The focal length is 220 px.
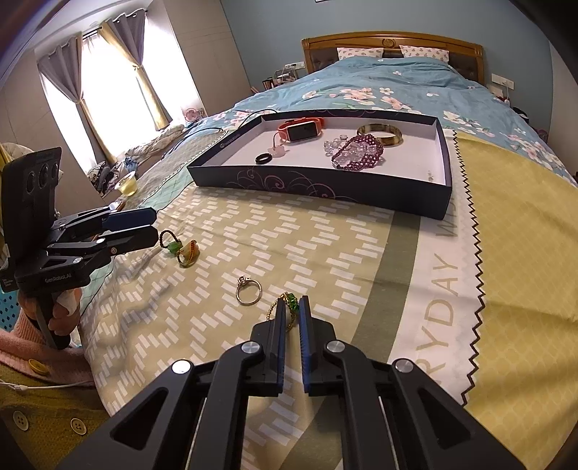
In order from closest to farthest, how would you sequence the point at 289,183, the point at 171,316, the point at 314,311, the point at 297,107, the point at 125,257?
the point at 314,311 < the point at 171,316 < the point at 289,183 < the point at 125,257 < the point at 297,107

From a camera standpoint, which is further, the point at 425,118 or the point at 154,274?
the point at 425,118

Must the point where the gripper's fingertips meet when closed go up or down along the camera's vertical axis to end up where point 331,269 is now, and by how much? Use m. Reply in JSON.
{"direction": "up", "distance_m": 0.024}

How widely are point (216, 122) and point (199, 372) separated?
113.9 centimetres

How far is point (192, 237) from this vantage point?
0.685 feet

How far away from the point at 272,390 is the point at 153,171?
515mm

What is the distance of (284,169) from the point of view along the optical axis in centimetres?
19.1

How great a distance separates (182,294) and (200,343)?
50 mm

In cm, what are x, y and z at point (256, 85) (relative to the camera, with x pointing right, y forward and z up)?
(-44.8, 234.5, 220.1)

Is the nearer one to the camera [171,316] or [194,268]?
[171,316]

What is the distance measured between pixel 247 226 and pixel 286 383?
136mm

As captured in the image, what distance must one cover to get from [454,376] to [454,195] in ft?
0.523

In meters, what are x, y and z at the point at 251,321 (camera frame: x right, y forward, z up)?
(-0.025, 0.135, -0.045)

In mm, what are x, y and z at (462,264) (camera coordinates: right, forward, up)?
(118, 118, -10)

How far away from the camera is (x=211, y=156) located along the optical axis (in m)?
0.291

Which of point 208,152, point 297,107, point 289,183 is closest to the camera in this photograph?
point 289,183

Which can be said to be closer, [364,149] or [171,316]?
[171,316]

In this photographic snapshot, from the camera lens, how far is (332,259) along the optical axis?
152 millimetres

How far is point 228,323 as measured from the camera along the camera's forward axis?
5.40 inches

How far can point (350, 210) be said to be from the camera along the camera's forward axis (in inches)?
7.03

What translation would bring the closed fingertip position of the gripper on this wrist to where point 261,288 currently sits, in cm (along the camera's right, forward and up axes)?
(-2.1, 2.0, 1.0)

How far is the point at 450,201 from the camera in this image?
0.158 meters

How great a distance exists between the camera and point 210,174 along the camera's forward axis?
0.249m

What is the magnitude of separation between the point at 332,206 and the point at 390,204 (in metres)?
0.050

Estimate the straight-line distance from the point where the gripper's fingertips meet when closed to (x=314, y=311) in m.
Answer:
0.014

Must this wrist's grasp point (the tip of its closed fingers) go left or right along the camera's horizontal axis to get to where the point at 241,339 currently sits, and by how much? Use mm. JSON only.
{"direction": "left", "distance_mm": 31}

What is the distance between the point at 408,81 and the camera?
92.0 centimetres
